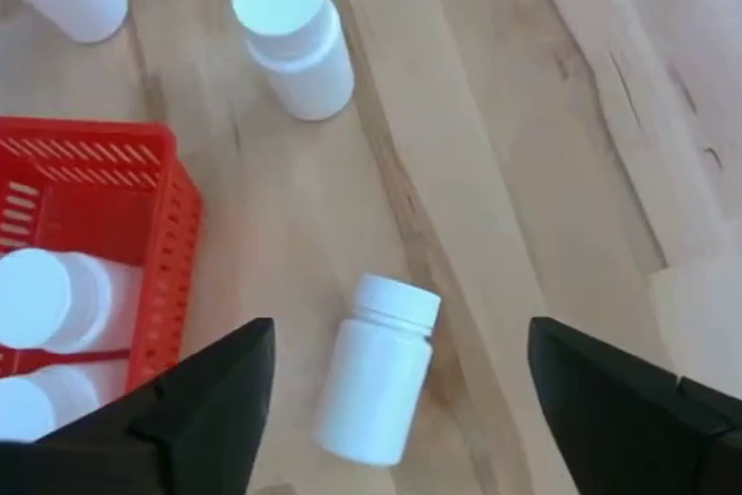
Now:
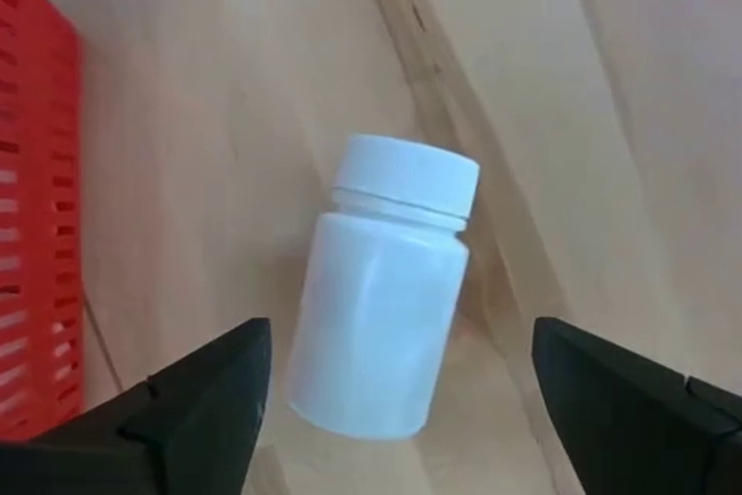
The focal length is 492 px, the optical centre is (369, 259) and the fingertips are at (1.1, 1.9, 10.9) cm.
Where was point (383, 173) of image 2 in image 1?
[381, 298]
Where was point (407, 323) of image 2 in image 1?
[391, 389]
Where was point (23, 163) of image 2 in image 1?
[170, 277]
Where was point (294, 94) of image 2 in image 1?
[330, 243]
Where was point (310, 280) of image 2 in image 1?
[334, 360]
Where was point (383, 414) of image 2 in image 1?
[373, 444]
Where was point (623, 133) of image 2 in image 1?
[537, 280]
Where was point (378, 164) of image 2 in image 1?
[379, 293]
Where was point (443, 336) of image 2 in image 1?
[413, 400]
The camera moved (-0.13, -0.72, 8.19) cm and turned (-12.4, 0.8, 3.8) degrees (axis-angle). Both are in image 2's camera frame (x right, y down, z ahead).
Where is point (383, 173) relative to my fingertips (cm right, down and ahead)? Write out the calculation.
Match in image 1: (381, 298)
Lens distortion: small, but there's too little parallax to triangulate reliably
Depth by eye ≈ 11.3 cm
Right of the camera = (x - centre x) * depth / focal length = (383 - 369) * 11.3 / 492 = 0.3 cm
Down from the camera = (y - centre y) * depth / focal length = (173 - 259) * 11.3 / 492 = -2.0 cm
From the fingertips = (right, down, depth) - fingertips = (0.3, -2.0, 11.3) - (1.1, 1.9, 10.9) = (-0.8, -3.9, 0.4) cm
Between the fingers? no
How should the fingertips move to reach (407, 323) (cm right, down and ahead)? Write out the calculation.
Match in image 1: (391, 389)
Lens distortion: small
Corrected for the turn = (391, 389) rotated by (12.4, -0.8, -3.8) degrees = (388, 278)
Shift in y = 278 - 323 = -45 px
Pixels from centre = 278 - 259 = 19 px
Depth = (focal length * move down - pixels from centre * move ahead) / shift = (492 * (-0.72) - 19 * 8.19) / (-45) = (-354.24 - 155.61) / (-45) = -509.85 / (-45) = 11.3 cm
Right of the camera = (x - centre x) * depth / focal length = (407 - 369) * 11.3 / 492 = 0.9 cm
Down from the camera = (y - centre y) * depth / focal length = (323 - 259) * 11.3 / 492 = 1.5 cm
From the fingertips = (right, down, depth) - fingertips = (0.9, 1.5, 11.3) - (1.1, 1.9, 10.9) = (-0.2, -0.4, 0.4) cm
Between the fingers? yes
